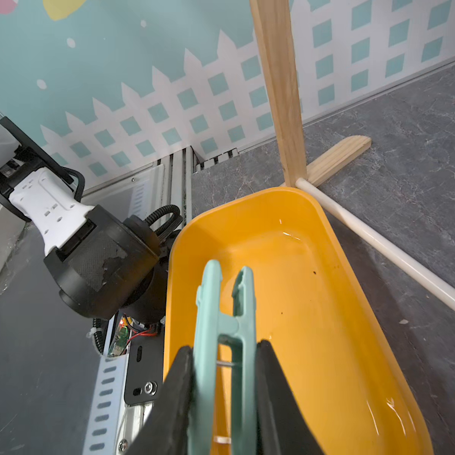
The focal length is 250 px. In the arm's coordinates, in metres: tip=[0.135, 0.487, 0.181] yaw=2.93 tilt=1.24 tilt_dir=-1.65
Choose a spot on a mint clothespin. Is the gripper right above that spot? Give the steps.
Mint clothespin: at (207, 299)
Spot straight below the gripper: (220, 365)
Error right in the image ≈ 0.002 m
Error up in the image ≈ 0.016 m
Image right, in the arm's axes = (cos(yaw), sin(yaw)) = (cos(2.93), sin(2.93)) = (-0.978, 0.210)
Image up, in the arm's axes = (-sin(yaw), cos(yaw)) = (-0.210, -0.978)
Move = error right × image right + error up × image up = 0.002 × (-0.978, 0.210) + 0.016 × (-0.210, -0.978) = (-0.005, -0.015) m
New position = tip + move = (0.135, 0.487) + (-0.005, -0.015) = (0.130, 0.472) m
Distance to move = √((-0.005)² + (-0.015)²) = 0.016 m
Lined up (within 0.02 m)? 0.016 < 0.02, so yes
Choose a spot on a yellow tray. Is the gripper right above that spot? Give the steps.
Yellow tray: at (314, 294)
Spot straight below the gripper: (220, 365)
Error right in the image ≈ 0.042 m
Error up in the image ≈ 0.099 m
Image right, in the arm's axes = (cos(yaw), sin(yaw)) = (cos(2.93), sin(2.93)) = (-0.978, 0.210)
Image up, in the arm's axes = (-sin(yaw), cos(yaw)) = (-0.210, -0.978)
Move = error right × image right + error up × image up = 0.042 × (-0.978, 0.210) + 0.099 × (-0.210, -0.978) = (-0.062, -0.088) m
New position = tip + move = (0.135, 0.487) + (-0.062, -0.088) = (0.073, 0.399) m
Distance to move = √((-0.062)² + (-0.088)²) = 0.108 m
Lined up (within 0.02 m)? 0.108 ≥ 0.02, so no
